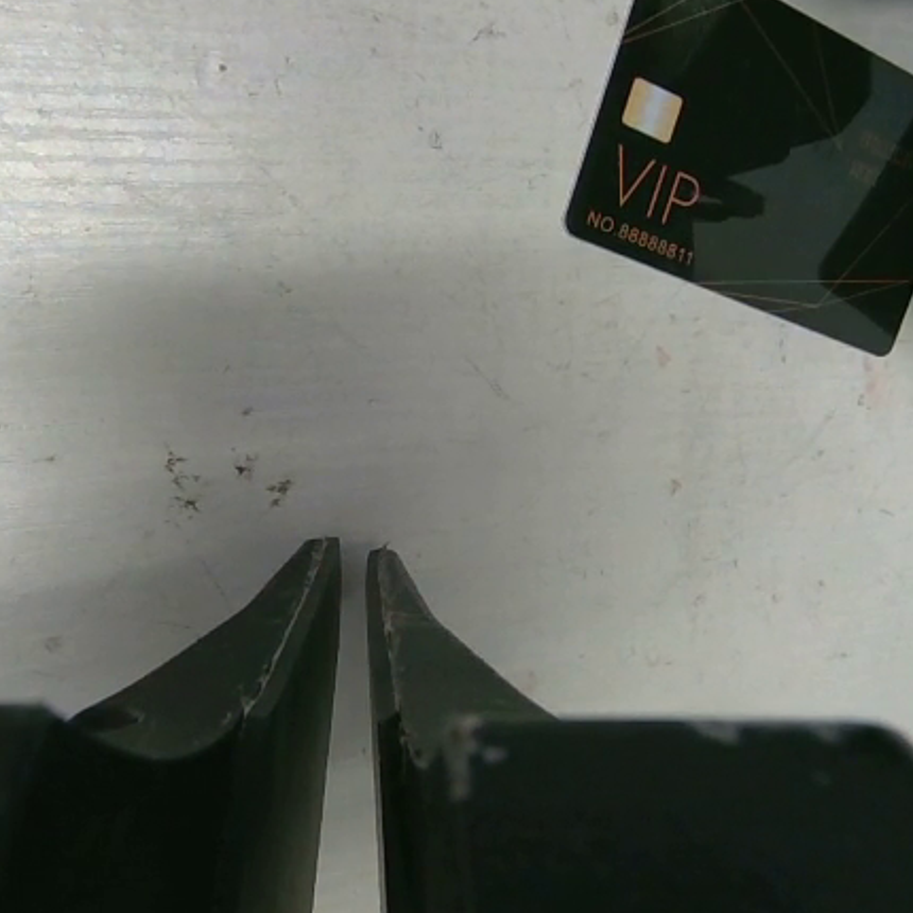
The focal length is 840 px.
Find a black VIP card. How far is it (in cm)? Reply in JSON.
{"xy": [771, 166], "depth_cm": 16.1}
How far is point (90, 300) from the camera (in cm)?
13.1
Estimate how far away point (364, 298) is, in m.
0.144
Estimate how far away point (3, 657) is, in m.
0.139
